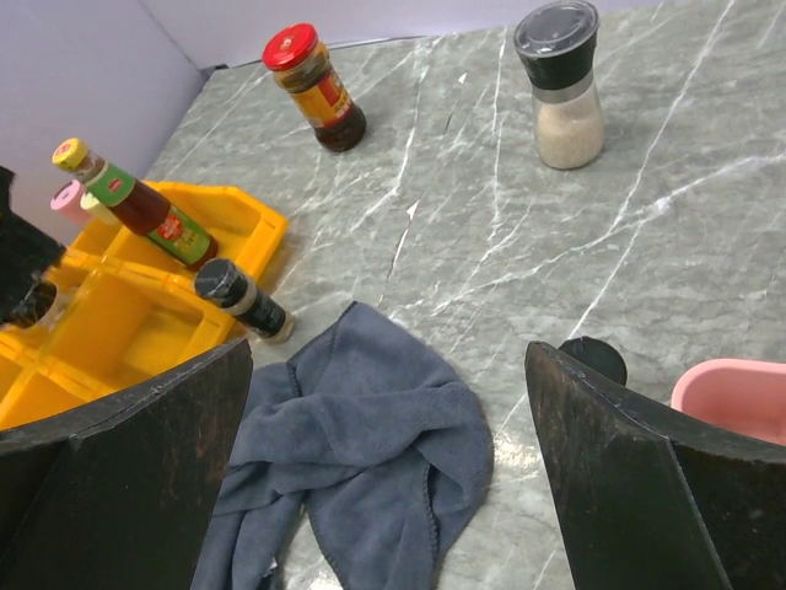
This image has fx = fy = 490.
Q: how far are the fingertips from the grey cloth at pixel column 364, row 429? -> 24.8 centimetres
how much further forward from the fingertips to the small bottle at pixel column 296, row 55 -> 41.8 centimetres
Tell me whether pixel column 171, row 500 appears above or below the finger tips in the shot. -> below
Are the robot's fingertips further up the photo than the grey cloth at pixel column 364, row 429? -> yes
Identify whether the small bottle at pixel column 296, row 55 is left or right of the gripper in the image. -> left
